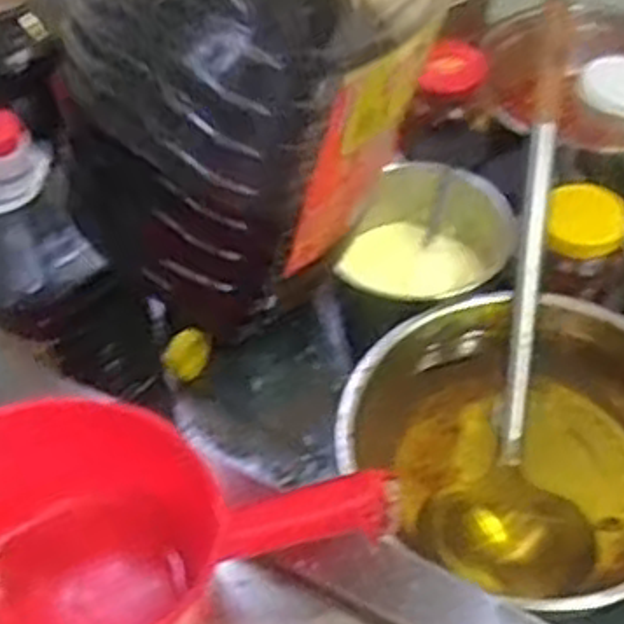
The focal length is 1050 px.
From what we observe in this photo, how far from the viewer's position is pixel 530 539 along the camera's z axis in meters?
0.746

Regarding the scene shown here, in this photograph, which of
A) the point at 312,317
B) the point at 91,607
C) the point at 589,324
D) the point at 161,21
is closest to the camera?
the point at 161,21

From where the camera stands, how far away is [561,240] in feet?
2.844

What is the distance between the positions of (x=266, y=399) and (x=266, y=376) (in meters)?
0.021

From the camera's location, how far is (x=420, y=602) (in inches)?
25.65

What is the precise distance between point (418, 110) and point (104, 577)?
522 millimetres

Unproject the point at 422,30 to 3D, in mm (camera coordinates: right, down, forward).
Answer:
(47, -118, 452)

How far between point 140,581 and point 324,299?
328mm

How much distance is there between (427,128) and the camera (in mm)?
1005

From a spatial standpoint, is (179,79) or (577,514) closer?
(179,79)

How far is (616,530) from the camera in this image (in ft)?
2.510

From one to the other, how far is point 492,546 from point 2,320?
0.395m

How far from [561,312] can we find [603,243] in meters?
0.079

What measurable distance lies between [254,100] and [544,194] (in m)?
0.467

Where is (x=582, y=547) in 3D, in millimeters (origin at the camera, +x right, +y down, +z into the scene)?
(197, 171, 735)

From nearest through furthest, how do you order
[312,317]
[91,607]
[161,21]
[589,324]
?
1. [161,21]
2. [91,607]
3. [589,324]
4. [312,317]

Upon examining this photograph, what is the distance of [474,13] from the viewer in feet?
3.640

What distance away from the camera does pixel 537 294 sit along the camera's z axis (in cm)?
82.0

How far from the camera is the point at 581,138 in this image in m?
0.936

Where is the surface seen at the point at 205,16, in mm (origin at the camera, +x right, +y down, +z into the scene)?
(-40, -113, 422)

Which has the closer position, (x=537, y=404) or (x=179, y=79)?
(x=179, y=79)

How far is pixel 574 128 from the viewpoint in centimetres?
92.7

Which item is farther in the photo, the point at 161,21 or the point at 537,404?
the point at 537,404
